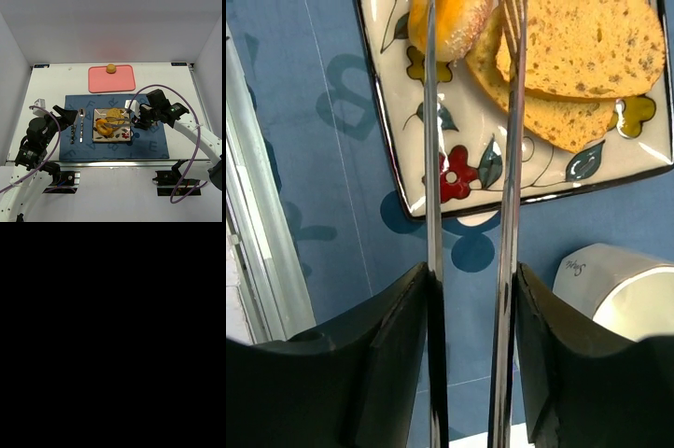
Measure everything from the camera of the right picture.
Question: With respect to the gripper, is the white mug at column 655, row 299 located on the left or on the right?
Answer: right

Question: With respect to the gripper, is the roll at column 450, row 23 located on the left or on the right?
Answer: left

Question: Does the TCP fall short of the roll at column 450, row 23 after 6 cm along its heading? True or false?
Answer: true

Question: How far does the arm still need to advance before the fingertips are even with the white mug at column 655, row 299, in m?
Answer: 0.040 m

